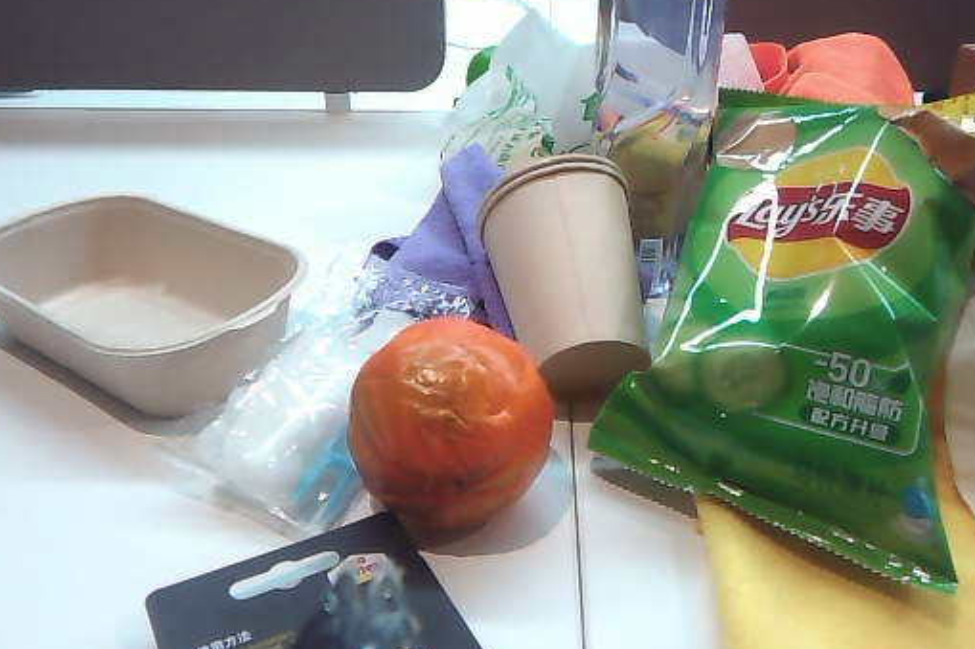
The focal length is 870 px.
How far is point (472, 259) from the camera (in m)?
0.452
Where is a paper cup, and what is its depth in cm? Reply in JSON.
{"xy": [562, 272], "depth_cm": 38.4}
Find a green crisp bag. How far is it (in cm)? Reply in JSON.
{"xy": [811, 349], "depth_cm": 30.2}
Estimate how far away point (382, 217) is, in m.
0.586
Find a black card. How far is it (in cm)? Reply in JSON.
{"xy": [236, 646], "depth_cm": 27.0}
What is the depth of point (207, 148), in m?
0.712
